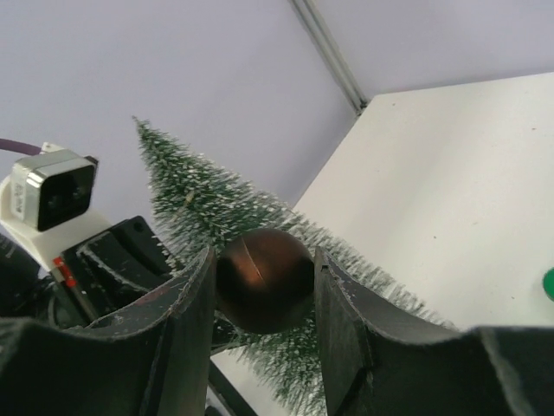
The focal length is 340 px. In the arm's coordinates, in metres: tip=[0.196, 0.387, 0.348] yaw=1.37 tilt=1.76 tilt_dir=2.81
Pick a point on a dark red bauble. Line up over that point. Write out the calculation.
Dark red bauble: pixel (264, 266)
Spot straight below the gripper: (268, 256)
Gap right in the picture ≈ 0.002 m
Gap up in the picture ≈ -0.012 m
Picture right, in the arm's axes = (cos(yaw), sin(yaw)) = (cos(1.37), sin(1.37)) = (0.199, 0.980)
Picture up, in the arm's axes = (-sin(yaw), cos(yaw)) = (-0.980, 0.199)
Move = gap right × picture right + gap up × picture up = 0.002 × (0.199, 0.980) + (-0.012) × (-0.980, 0.199) = (0.012, 0.000) m
Target = tip + move = (0.196, 0.387) + (0.012, 0.000) = (0.208, 0.387) m
Distance to move = √(0.012² + 0.000²) = 0.012 m
Lined up to begin with (within 0.02 m)? 0.012 < 0.02, so yes
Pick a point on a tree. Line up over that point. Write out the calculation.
Tree: pixel (204, 205)
Spot straight below the gripper: (268, 256)
Gap right in the picture ≈ -0.033 m
Gap up in the picture ≈ 0.046 m
Picture right, in the arm's axes = (cos(yaw), sin(yaw)) = (cos(1.37), sin(1.37)) = (0.199, 0.980)
Picture up, in the arm's axes = (-sin(yaw), cos(yaw)) = (-0.980, 0.199)
Move = gap right × picture right + gap up × picture up = -0.033 × (0.199, 0.980) + 0.046 × (-0.980, 0.199) = (-0.052, -0.023) m
Target = tip + move = (0.196, 0.387) + (-0.052, -0.023) = (0.144, 0.364) m
Distance to move = √((-0.052)² + (-0.023)²) = 0.057 m
Lined up to begin with (within 0.02 m)? 0.057 ≥ 0.02, so no
